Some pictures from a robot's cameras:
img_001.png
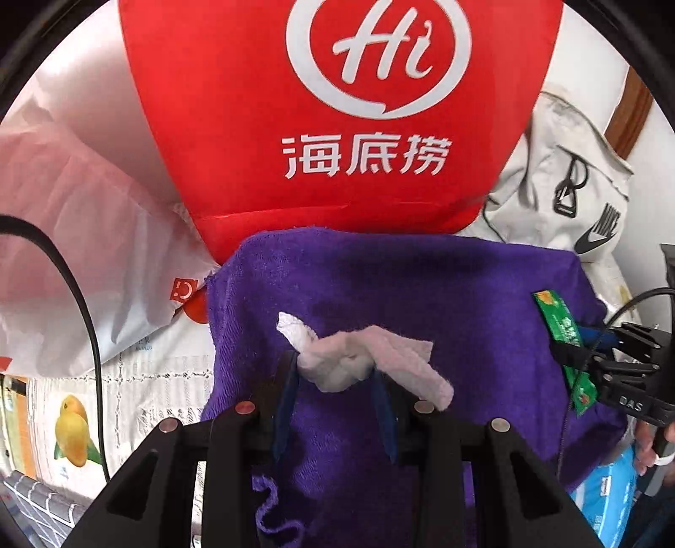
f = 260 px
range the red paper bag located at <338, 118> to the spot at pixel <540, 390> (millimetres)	237
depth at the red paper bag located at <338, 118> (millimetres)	103
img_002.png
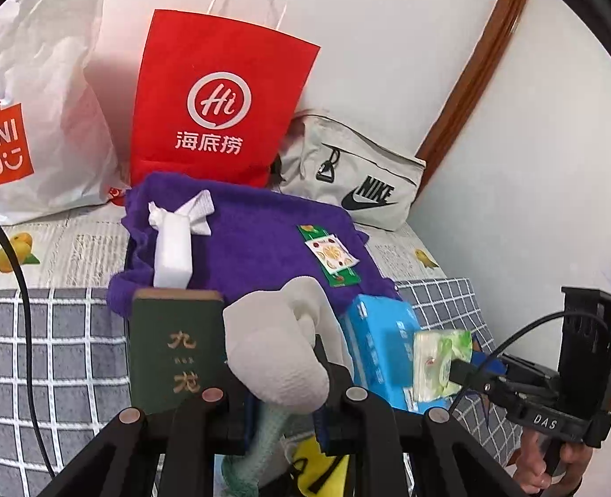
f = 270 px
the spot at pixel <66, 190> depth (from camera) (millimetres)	231
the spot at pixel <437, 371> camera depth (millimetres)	170
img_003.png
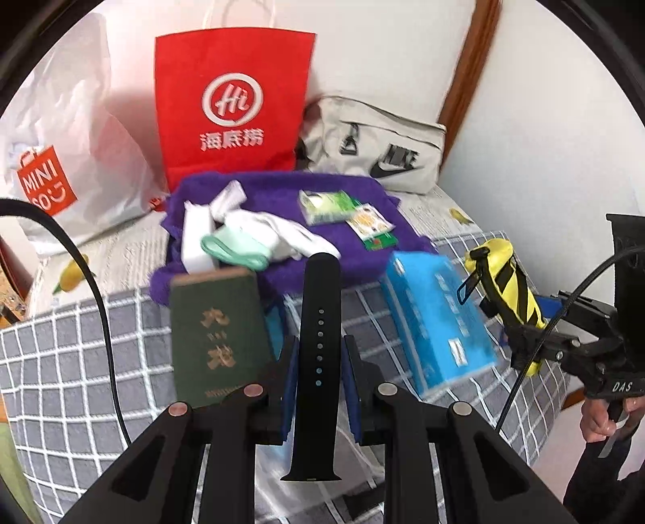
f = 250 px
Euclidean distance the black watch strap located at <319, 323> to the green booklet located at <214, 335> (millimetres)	89
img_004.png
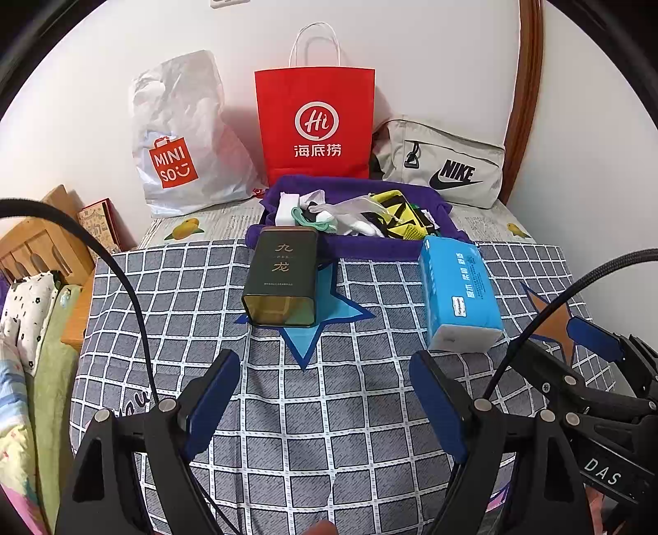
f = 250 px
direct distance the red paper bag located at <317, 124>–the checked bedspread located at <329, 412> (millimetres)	483
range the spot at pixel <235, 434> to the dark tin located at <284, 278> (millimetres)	174
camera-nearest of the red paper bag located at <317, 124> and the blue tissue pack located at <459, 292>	blue tissue pack
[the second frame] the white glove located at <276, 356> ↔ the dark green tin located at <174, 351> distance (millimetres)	134
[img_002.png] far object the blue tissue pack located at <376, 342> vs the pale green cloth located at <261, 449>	blue tissue pack
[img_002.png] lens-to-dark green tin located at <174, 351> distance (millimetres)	165
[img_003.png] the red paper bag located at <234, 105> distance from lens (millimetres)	274
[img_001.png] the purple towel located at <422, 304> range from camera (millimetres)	180
